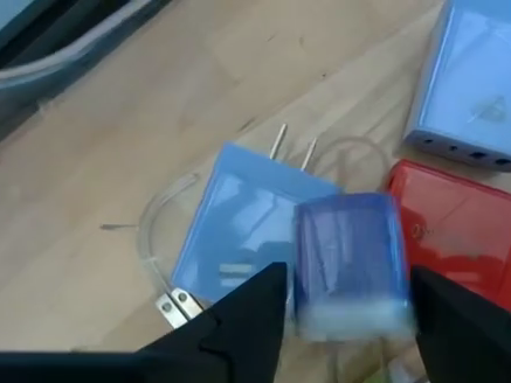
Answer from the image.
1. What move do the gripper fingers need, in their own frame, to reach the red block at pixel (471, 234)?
Roughly 45 millimeters to the right, 5 millimeters up and 23 millimeters forward.
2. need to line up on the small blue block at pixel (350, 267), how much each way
The move is 0 millimeters to the right and 9 millimeters up.
